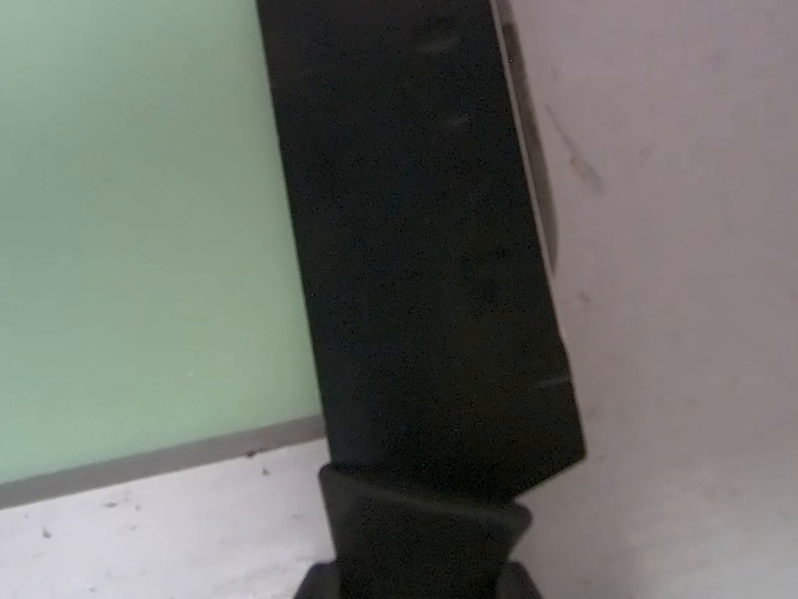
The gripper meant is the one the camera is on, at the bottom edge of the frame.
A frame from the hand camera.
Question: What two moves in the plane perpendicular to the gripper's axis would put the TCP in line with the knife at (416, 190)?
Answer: right by 0.1 cm, up by 6.1 cm

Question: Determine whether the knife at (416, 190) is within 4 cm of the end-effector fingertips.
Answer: no

